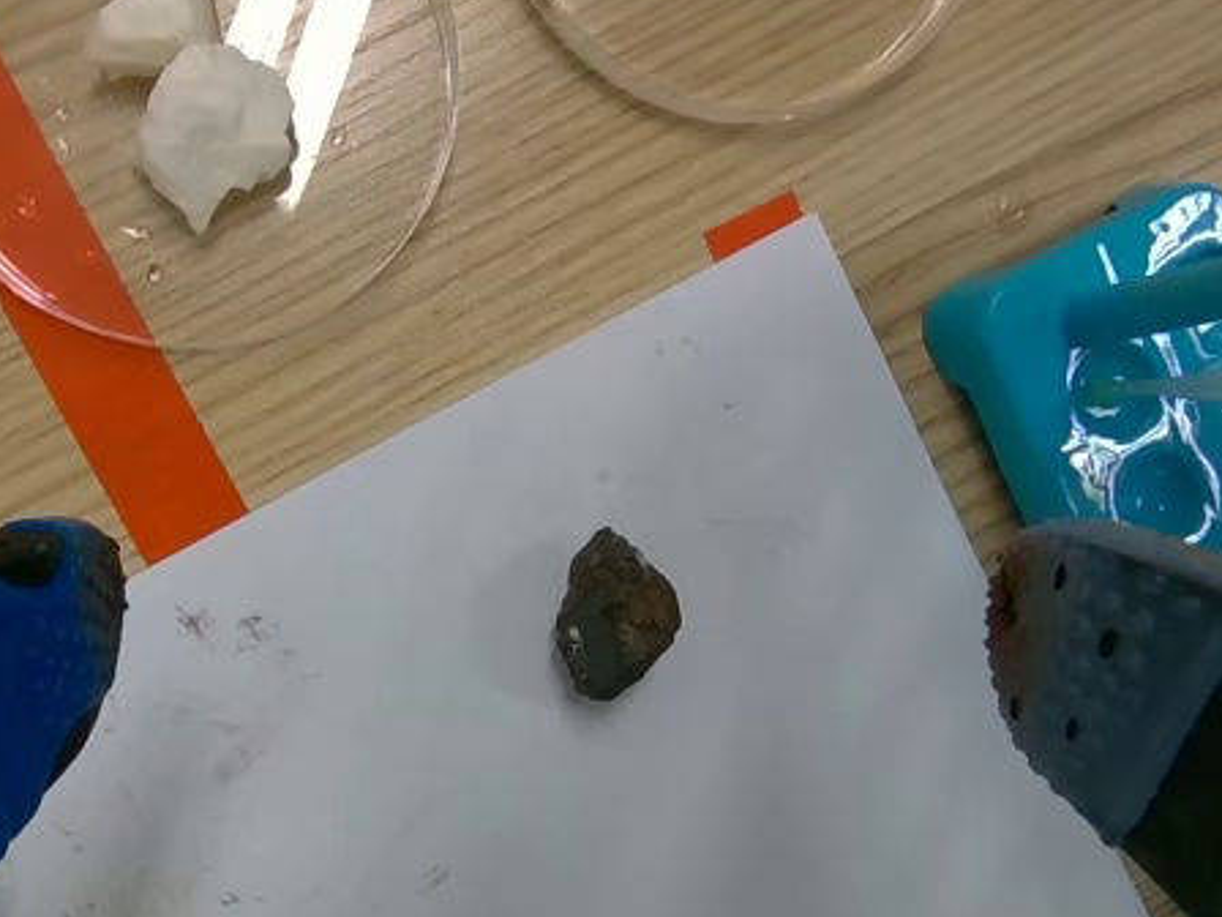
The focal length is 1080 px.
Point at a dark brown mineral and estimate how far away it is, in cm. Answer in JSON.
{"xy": [617, 620], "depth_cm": 17.9}
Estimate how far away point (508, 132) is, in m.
0.19
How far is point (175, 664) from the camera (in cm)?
19.0
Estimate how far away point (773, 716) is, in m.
0.20
